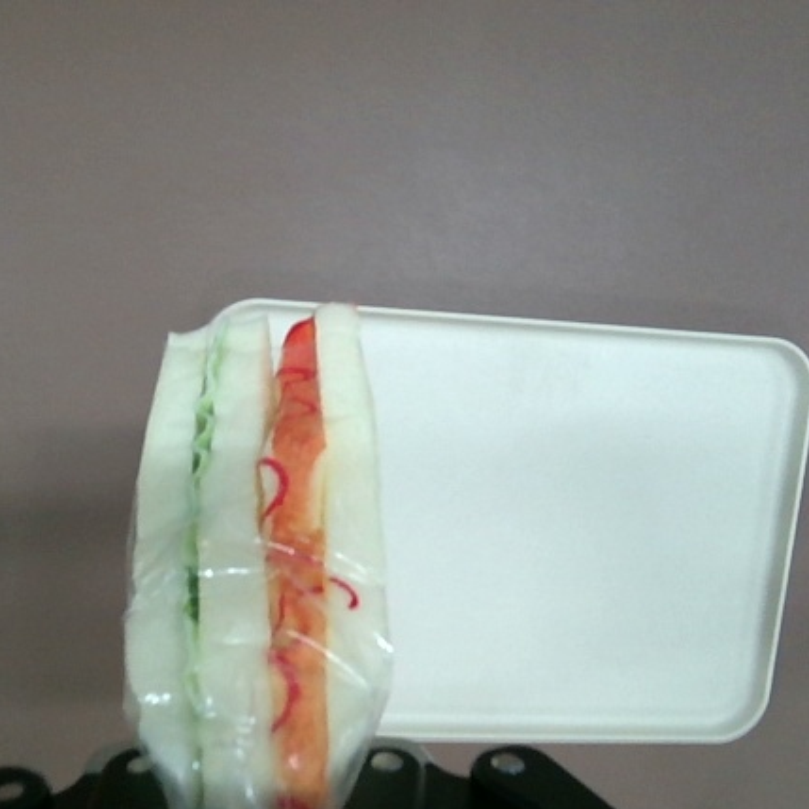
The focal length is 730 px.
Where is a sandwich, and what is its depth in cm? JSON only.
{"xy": [259, 604], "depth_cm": 11.9}
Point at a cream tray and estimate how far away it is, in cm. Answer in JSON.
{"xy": [589, 528], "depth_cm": 46.1}
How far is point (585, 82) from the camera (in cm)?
42.5
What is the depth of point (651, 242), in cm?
44.1
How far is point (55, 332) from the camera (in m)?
0.419
